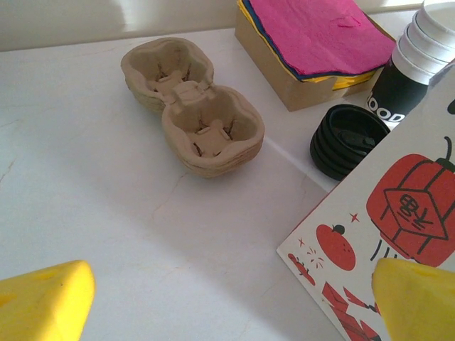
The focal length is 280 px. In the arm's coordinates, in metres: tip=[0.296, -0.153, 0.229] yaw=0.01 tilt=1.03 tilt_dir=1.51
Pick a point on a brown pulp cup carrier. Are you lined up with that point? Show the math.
Brown pulp cup carrier: at (214, 128)
Going straight down, the gripper lands at: (208, 325)
Gap right in the picture ≈ -0.001 m
Gap up in the picture ≈ 0.222 m
Picture right, in the arm's axes = (cos(yaw), sin(yaw)) = (cos(0.01), sin(0.01)) = (1.000, 0.010)
Picture up, in the arm's axes = (-sin(yaw), cos(yaw)) = (-0.010, 1.000)
Move = gap right · picture right + gap up · picture up = -0.001 · (1.000, 0.010) + 0.222 · (-0.010, 1.000) = (-0.003, 0.222) m
New position = tip + move = (0.296, -0.153) + (-0.003, 0.222) = (0.293, 0.069) m
Length of the move = √((-0.003)² + 0.222²) = 0.222 m
Lined up (within 0.02 m)? 0.222 ≥ 0.02, so no
